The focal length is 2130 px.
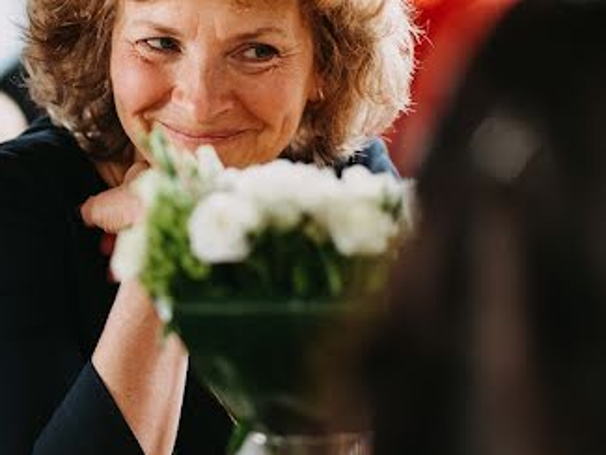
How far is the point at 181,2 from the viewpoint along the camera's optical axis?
6.95ft

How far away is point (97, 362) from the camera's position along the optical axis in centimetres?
185

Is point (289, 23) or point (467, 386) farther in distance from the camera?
point (289, 23)

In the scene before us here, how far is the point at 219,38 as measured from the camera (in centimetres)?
212

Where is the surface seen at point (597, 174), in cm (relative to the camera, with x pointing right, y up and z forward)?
(13, 2, 97)

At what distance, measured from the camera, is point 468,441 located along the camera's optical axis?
1.00 meters

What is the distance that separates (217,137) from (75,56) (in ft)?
0.73

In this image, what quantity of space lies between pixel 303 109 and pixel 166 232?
75cm

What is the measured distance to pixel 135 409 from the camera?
1857 mm

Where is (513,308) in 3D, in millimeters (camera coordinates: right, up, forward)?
(96, -37, 980)

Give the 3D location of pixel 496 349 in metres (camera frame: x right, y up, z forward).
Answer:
(0.09, -0.06, 0.98)

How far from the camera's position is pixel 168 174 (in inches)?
61.3

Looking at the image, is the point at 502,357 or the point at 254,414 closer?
the point at 502,357

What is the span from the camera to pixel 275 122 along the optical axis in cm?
216

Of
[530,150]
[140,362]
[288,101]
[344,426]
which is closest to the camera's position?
[530,150]

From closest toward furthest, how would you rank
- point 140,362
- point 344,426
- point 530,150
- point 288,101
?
point 530,150
point 344,426
point 140,362
point 288,101

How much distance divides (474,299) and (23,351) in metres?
1.07

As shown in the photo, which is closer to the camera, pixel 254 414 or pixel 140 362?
pixel 254 414

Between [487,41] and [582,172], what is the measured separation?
0.09m

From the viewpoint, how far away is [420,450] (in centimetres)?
103

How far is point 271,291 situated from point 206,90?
0.66 m

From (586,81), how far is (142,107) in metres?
1.19

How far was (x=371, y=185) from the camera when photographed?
1.52 meters
